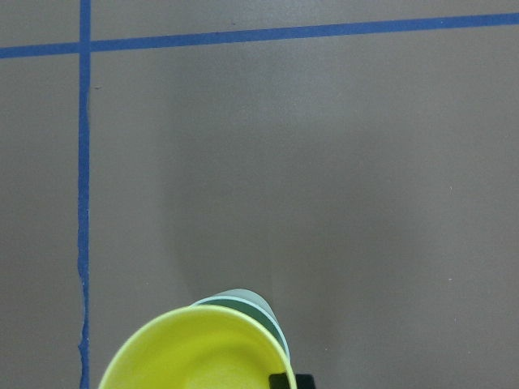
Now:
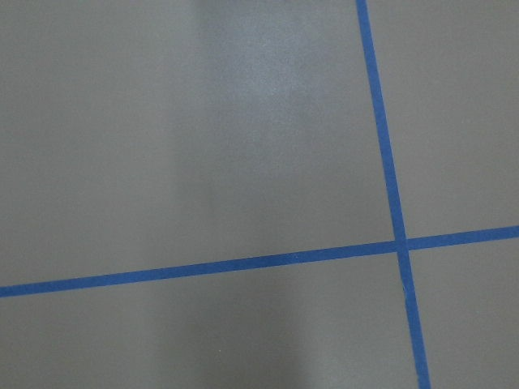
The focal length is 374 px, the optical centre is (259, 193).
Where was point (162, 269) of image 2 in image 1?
[294, 29]
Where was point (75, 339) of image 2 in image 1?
[197, 95]
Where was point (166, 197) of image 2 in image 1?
out of view
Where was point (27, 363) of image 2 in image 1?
[144, 117]
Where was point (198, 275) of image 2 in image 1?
[333, 37]
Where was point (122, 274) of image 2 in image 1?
[250, 32]
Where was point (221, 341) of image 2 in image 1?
[356, 103]
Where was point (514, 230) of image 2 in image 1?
out of view
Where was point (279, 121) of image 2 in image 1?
out of view
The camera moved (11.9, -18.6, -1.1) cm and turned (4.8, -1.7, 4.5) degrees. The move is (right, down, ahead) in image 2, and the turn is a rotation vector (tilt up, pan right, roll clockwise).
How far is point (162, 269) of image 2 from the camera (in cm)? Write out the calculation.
Match in image 1: (294, 29)
Lens distortion: small
Corrected for the turn = (294, 29) rotated by (-4.8, 1.7, -4.5) degrees = (292, 62)
Disparity in y = 62 - 269 = -207 px
Pixels from centre = 62 - 193 = -131 px
Depth = (focal length · move down - pixels from centre · move ahead) / disparity = (374 · (-18.6) - (-131) · (-1.1)) / (-207) = (-6956.4 - 144.1) / (-207) = -7100.5 / (-207) = 34.3 cm
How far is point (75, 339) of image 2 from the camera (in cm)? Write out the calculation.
Match in image 1: (197, 95)
Lens distortion: small
Corrected for the turn = (197, 95) rotated by (-4.8, 1.7, -4.5) degrees = (203, 133)
Disparity in y = 133 - 339 = -206 px
Pixels from centre = 133 - 193 = -60 px
Depth = (focal length · move down - pixels from centre · move ahead) / disparity = (374 · (-18.6) - (-60) · (-1.1)) / (-206) = (-6956.4 - 66) / (-206) = -7022.4 / (-206) = 34.1 cm
